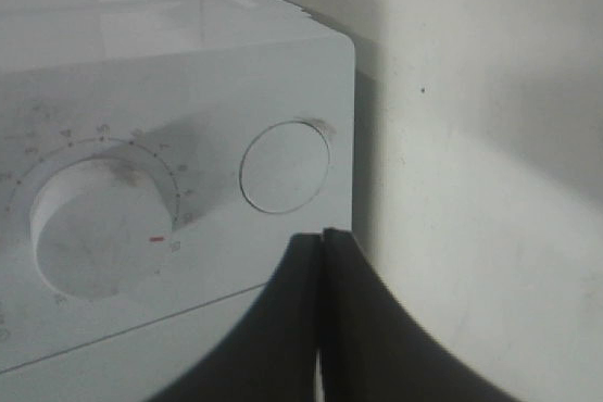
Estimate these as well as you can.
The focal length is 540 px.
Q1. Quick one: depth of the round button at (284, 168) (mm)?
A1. ~191 mm

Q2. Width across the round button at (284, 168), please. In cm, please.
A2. ~3.4 cm

